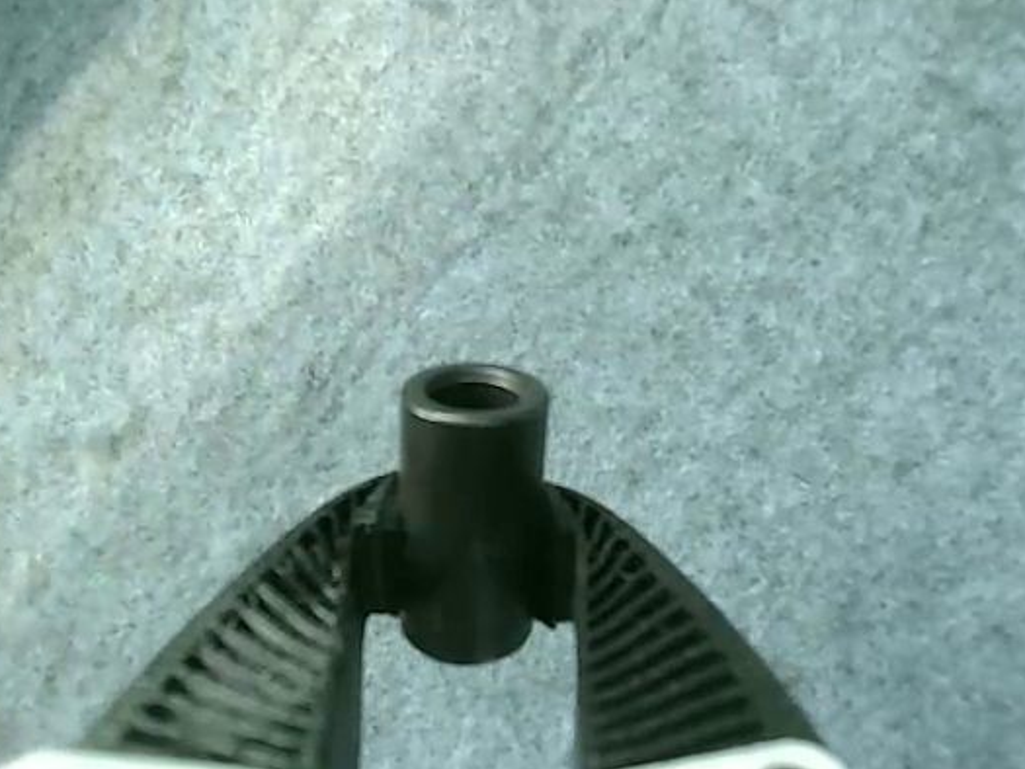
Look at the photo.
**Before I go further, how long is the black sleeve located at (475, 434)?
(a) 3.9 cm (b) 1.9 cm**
a

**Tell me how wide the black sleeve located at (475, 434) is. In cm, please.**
2.0 cm

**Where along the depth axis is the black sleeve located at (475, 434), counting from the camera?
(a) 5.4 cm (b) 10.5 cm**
b

